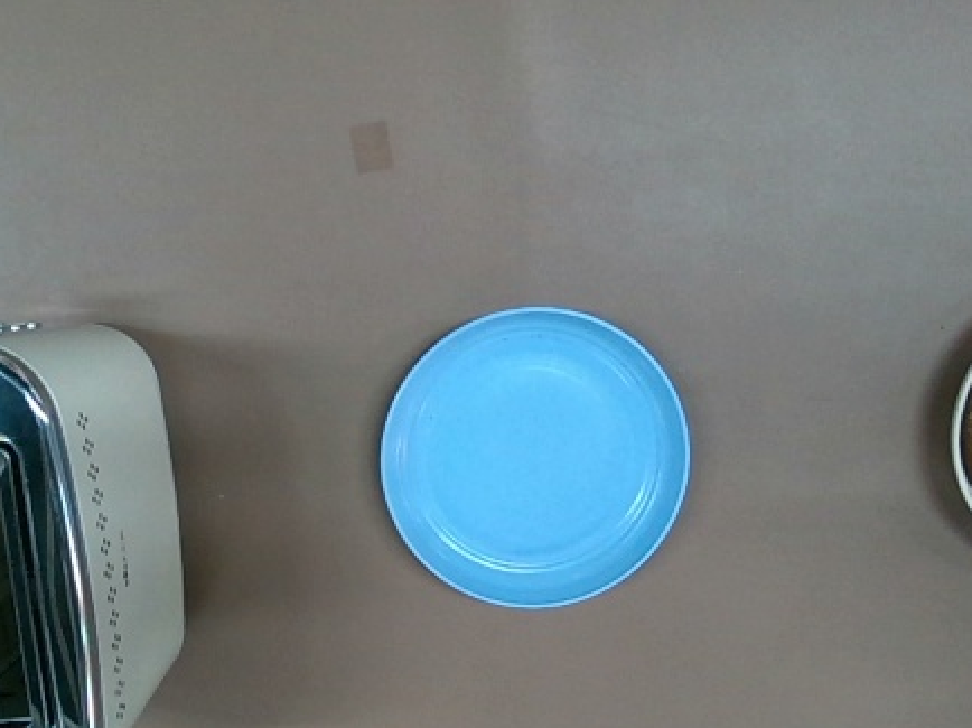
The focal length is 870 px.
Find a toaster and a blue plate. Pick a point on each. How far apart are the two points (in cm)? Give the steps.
Toaster: at (10, 437), depth ≈ 40.2 cm
Blue plate: at (536, 428), depth ≈ 57.3 cm
Gap in the image plane ≈ 27.3 cm
Depth gap = 57.3 - 40.2 = 17.1 cm
Straight-line distance = √(gap in the image plane² + depth gap²) = √(27.3² + 17.1²) = 32.2 cm
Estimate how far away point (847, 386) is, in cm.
57.2
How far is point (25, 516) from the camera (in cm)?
41.1
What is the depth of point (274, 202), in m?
0.559
